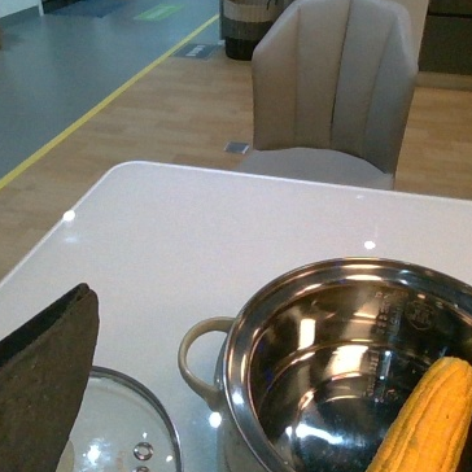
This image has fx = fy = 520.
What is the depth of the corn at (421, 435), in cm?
31.9
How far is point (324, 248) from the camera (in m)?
0.711
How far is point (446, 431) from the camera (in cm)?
33.7
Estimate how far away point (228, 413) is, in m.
0.331
